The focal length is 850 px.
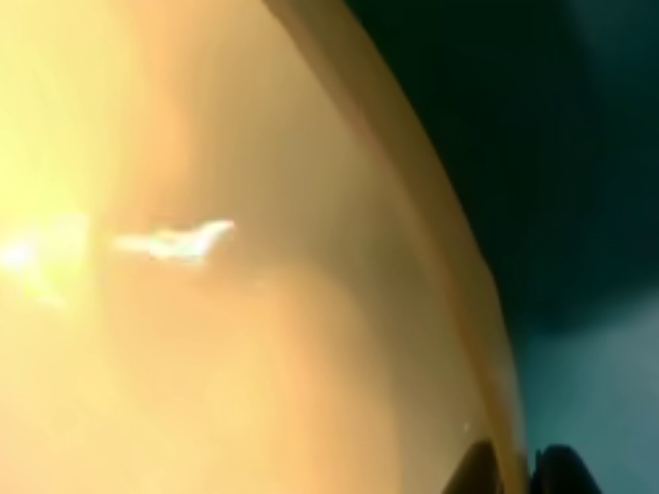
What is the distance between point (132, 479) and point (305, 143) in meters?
0.064

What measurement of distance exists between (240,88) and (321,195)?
1.5cm

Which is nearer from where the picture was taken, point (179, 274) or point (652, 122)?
point (652, 122)

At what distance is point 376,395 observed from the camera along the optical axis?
0.355 ft

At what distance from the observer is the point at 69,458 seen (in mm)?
140

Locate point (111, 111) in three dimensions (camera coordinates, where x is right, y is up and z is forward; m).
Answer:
(-0.025, 0.017, 0.110)

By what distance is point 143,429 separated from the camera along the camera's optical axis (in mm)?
131

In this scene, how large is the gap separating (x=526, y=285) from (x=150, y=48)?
5.3 centimetres

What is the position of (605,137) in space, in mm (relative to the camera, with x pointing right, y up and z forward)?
(32, 13, 95)

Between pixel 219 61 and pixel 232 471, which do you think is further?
pixel 232 471

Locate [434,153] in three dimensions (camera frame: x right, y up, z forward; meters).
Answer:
(0.012, 0.011, 0.100)

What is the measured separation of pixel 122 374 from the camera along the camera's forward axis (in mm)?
128

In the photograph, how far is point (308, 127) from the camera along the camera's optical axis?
98 millimetres

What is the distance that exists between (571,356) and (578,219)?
0.020 meters

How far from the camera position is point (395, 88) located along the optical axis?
0.320 ft

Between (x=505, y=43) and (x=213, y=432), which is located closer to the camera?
(x=505, y=43)

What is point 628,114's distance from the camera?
9.2cm

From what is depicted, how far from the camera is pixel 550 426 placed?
117 mm

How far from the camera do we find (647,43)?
3.45 inches

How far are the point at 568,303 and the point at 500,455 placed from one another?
2.6 cm
